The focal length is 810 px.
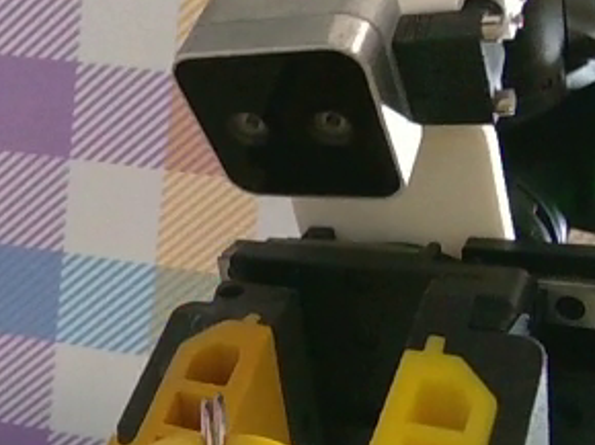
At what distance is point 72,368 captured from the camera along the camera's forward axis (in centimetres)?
74.9

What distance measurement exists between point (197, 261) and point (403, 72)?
22.94 inches

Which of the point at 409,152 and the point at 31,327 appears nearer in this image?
the point at 409,152

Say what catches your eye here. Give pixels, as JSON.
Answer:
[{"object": "thin metal keyring", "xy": [216, 427]}]

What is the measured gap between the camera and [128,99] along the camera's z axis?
703mm

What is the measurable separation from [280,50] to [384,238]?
73mm

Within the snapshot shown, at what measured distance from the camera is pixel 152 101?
0.703 m

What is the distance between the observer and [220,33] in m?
0.154

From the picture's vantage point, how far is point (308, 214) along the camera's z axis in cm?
20.9

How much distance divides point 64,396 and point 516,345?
0.669 meters

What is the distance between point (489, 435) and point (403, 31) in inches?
2.91

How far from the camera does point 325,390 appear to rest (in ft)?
0.650

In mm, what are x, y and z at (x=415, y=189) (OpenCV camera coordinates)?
(27, -8, 192)

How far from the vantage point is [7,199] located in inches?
28.51

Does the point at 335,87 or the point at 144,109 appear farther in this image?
the point at 144,109

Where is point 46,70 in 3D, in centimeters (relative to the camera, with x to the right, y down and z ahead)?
(-22.6, -13.7, 70.2)

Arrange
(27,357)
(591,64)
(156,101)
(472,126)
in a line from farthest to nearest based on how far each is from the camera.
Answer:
(27,357), (156,101), (591,64), (472,126)

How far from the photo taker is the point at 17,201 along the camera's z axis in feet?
2.376
